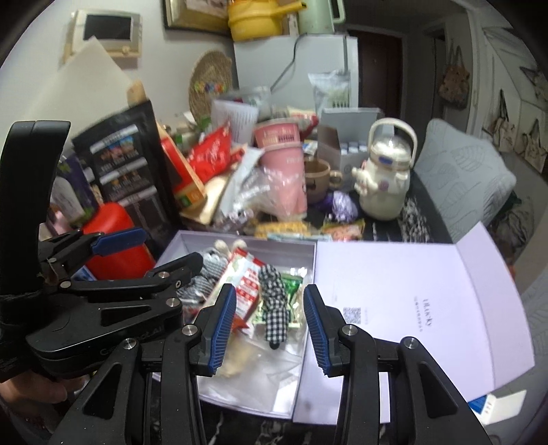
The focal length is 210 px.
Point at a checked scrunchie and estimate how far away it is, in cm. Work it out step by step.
Location: (275, 304)
Opposite edges: (261, 307), (288, 304)
Apparent span = √((288 - 261)² + (307 - 304)²) = 27 px
Physical span ≈ 3.1 cm
Depth = focal length · physical span / apparent span = 210 · 3.1 / 27 = 24.1 cm
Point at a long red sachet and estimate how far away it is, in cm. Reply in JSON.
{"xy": [247, 283], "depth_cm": 26.9}
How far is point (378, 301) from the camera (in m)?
0.197
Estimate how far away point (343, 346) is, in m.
0.069
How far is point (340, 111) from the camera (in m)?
0.400
